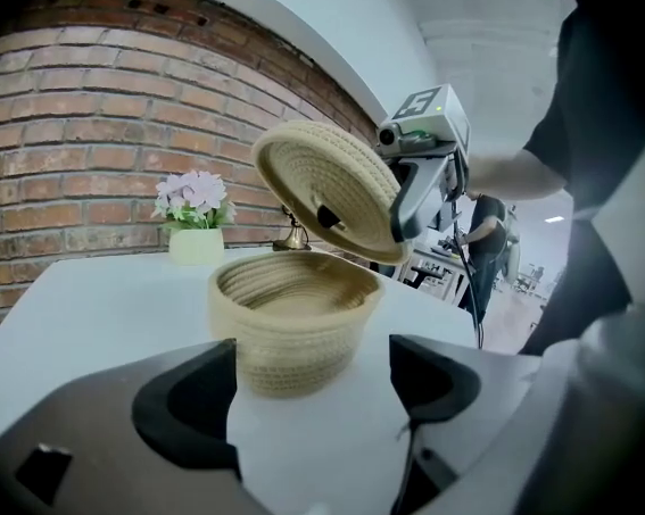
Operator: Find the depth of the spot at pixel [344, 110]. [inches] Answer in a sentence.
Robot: Along the camera's viewing axis, the spot at pixel [344, 110] is 25.0 in out.
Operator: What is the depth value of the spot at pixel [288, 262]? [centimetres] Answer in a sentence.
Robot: Along the camera's viewing axis, the spot at pixel [288, 262] is 24.2 cm out.
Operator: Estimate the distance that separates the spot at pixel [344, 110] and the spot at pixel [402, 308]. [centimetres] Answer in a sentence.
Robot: The real-world distance between the spot at pixel [344, 110] and the spot at pixel [402, 308] is approximately 82.5 cm.
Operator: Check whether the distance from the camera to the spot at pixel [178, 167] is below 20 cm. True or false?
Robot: False
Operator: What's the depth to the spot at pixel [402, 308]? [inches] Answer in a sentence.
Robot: The spot at pixel [402, 308] appears at a camera distance of 13.6 in.
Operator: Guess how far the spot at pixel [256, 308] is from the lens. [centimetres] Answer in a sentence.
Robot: The spot at pixel [256, 308] appears at a camera distance of 21.3 cm.
